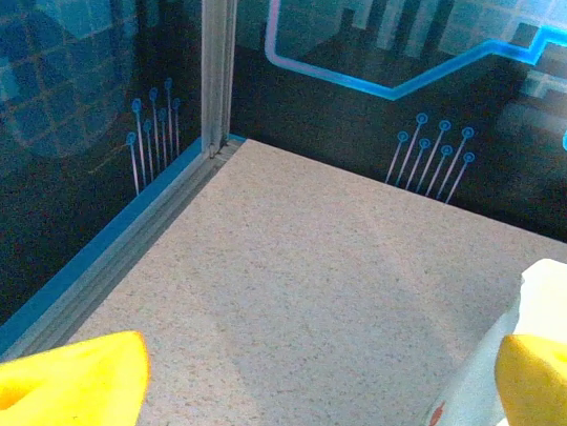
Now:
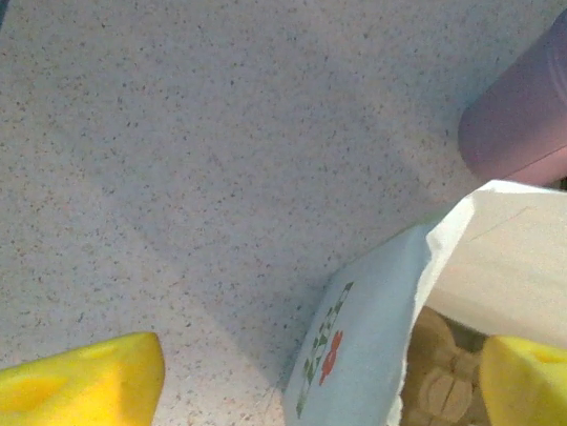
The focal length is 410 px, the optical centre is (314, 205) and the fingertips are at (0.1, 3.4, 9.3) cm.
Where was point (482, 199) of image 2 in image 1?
[531, 278]
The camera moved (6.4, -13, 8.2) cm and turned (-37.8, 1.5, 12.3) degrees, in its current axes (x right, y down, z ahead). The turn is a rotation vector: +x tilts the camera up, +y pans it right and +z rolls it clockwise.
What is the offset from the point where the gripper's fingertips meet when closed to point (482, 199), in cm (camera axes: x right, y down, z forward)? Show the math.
Match in image 1: (531, 278)
Lens distortion: small
With the camera's turn undone = (531, 278) rotated by (37.8, -1.5, -12.3) degrees = (529, -65)
Parallax in y = -65 - 199 = -264 px
Pixels from centre = -65 - 205 = -270 px
Depth = (focal length · move down - pixels from centre · move ahead) / parallax = (410 · (-13) - (-270) · 8.2) / (-264) = (-5330 - (-2214)) / (-264) = -3116 / (-264) = 11.8 cm
Right of the camera = (x - centre x) · depth / focal length = (482 - 314) · 11.8 / 410 = 4.8 cm
Down from the camera = (y - centre y) · depth / focal length = (199 - 205) · 11.8 / 410 = -0.2 cm
Offset = (right, down, depth) - fingertips = (4.8, -0.2, 11.8) - (0.1, 3.4, 9.3) = (4.7, -3.6, 2.5) cm
Between the fingers? no
